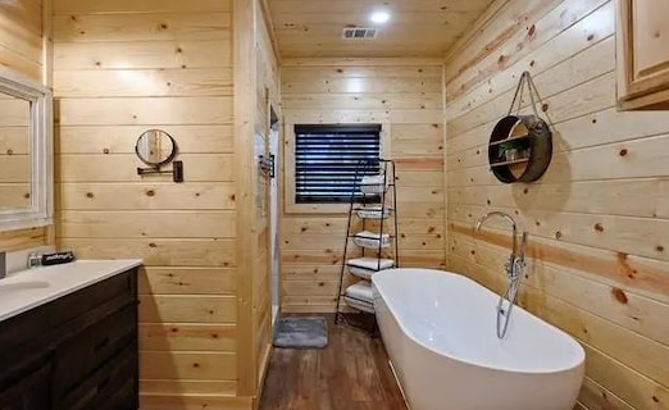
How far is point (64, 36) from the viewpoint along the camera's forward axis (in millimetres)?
2479

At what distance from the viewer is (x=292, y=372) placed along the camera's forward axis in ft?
10.2

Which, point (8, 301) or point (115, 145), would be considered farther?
point (115, 145)

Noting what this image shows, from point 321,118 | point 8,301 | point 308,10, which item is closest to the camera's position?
point 8,301

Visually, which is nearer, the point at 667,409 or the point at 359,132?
the point at 667,409

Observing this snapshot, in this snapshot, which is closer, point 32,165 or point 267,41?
point 32,165

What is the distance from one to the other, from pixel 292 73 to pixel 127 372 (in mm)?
3060

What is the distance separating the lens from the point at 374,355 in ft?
11.3

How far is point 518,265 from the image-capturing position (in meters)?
2.71

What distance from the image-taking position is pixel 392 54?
428 centimetres

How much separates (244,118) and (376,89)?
7.16 ft

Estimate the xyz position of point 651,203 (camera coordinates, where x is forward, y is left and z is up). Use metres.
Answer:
(1.83, -1.27, 0.01)

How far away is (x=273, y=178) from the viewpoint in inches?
164

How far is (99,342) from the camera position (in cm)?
208

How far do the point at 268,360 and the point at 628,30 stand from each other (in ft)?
9.27

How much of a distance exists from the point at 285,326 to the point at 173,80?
242 cm

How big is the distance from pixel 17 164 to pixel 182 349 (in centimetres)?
135

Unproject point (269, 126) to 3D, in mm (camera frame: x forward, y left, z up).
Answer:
(3626, 546, 662)

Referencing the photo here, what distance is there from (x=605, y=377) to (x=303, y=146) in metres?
3.13

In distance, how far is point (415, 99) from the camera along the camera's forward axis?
4388 millimetres

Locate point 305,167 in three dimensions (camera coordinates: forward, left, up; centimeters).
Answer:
(446, 30, 39)

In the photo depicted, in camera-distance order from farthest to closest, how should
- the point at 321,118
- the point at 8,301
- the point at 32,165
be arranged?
the point at 321,118, the point at 32,165, the point at 8,301

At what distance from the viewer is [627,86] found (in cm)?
140
